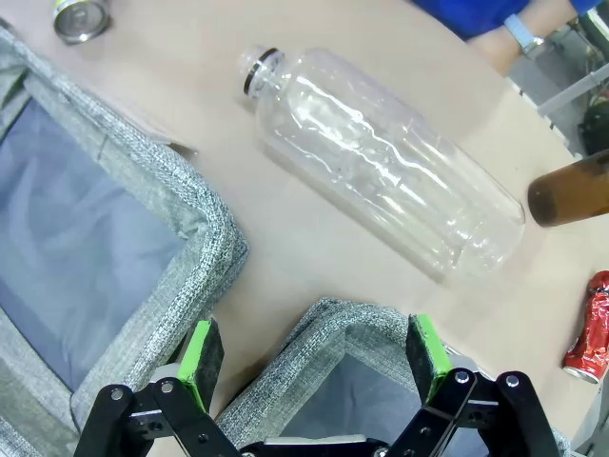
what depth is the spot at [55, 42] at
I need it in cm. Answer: 24.7
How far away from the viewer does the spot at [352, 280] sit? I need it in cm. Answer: 26.4
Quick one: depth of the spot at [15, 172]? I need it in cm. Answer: 22.7
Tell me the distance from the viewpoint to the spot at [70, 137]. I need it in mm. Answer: 238
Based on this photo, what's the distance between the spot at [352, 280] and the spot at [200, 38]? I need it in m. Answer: 0.252
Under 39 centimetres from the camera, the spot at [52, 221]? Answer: Yes.
